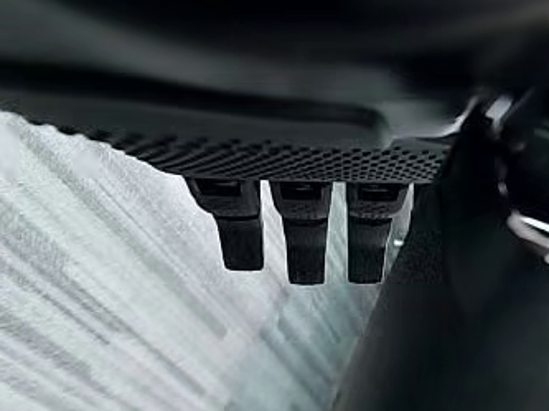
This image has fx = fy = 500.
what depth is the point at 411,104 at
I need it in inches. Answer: roughly 2.4 inches
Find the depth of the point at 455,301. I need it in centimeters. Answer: roughly 6.2 centimeters
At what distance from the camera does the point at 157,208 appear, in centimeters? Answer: roughly 100.8 centimeters
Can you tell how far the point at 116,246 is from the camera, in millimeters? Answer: roughly 937 millimeters
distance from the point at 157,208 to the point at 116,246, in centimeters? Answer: roughly 11.2 centimeters
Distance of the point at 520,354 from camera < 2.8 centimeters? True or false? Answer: false
